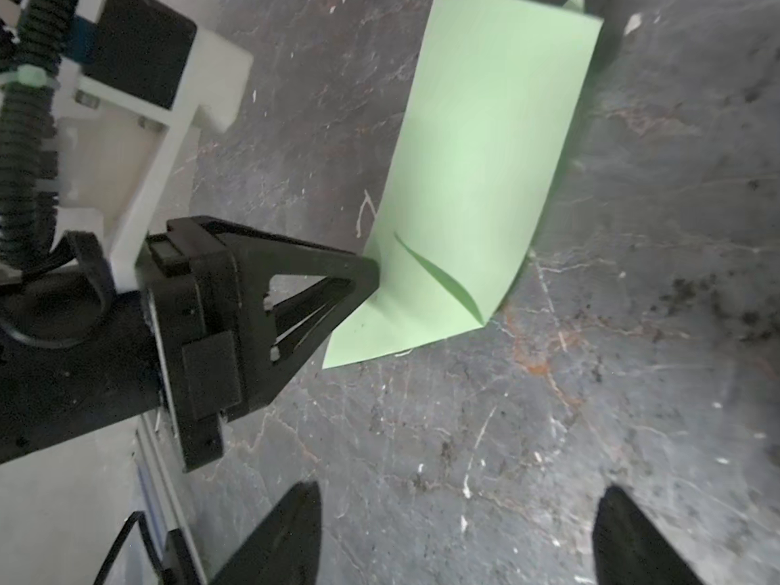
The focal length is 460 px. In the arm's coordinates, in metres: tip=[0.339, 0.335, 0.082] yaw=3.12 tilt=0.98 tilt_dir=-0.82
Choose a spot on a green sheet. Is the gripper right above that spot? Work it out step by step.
Green sheet: at (505, 54)
Where the gripper would land: (610, 446)
Offset right in the image ≈ -0.031 m
Offset up in the image ≈ 0.134 m
Image right, in the arm's axes = (cos(yaw), sin(yaw)) = (cos(3.12), sin(3.12)) = (-1.000, 0.022)
Image up, in the arm's axes = (-sin(yaw), cos(yaw)) = (-0.022, -1.000)
Move = offset right * image right + offset up * image up = -0.031 * (-1.000, 0.022) + 0.134 * (-0.022, -1.000) = (0.028, -0.135) m
Goal = tip + move = (0.339, 0.335) + (0.028, -0.135) = (0.367, 0.200) m
Length of the move = sqrt(0.028^2 + (-0.135)^2) = 0.138 m
Lined up (within 0.02 m)? 0.138 >= 0.02, so no
